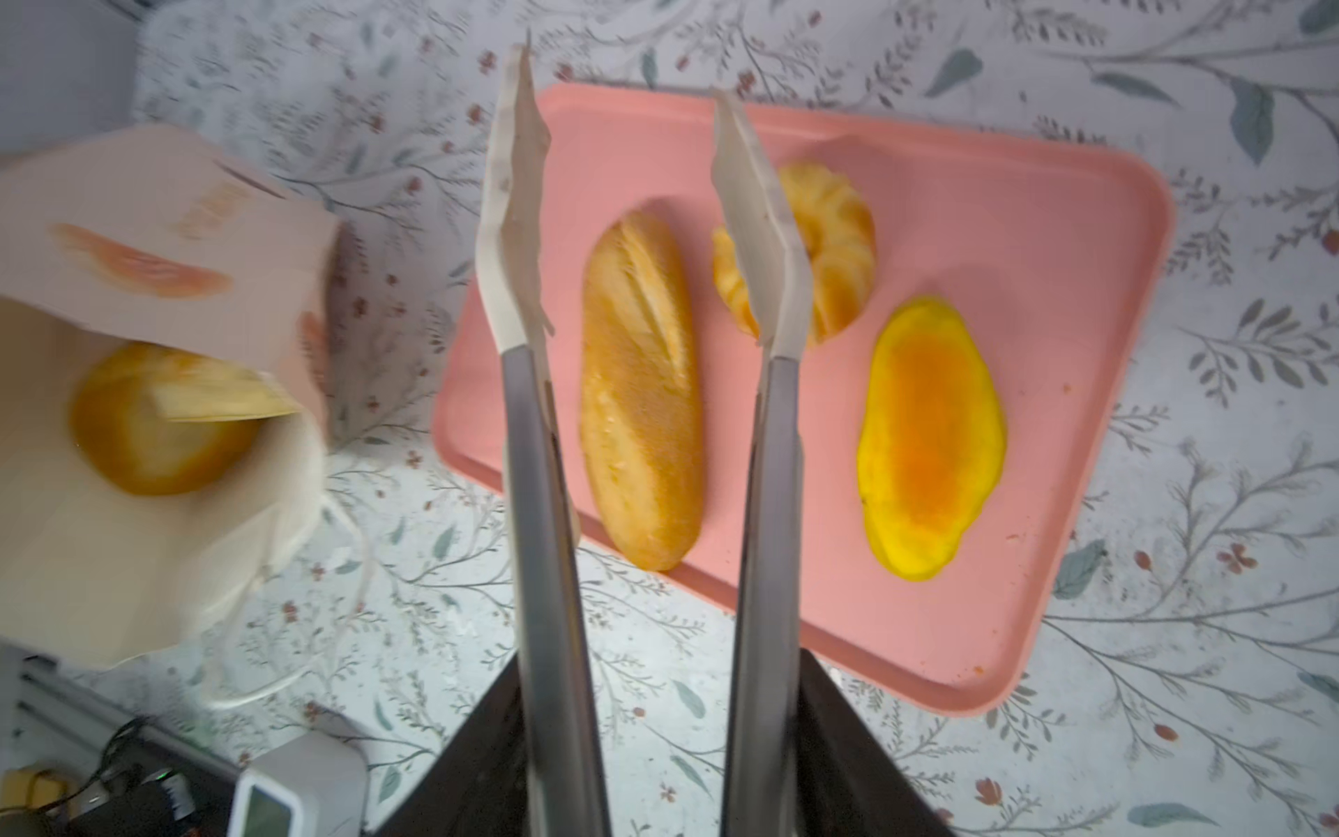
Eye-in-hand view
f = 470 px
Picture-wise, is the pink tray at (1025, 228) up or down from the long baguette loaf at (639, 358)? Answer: up
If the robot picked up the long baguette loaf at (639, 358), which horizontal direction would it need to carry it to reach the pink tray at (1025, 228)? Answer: right
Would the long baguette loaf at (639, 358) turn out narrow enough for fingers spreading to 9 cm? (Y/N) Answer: Y
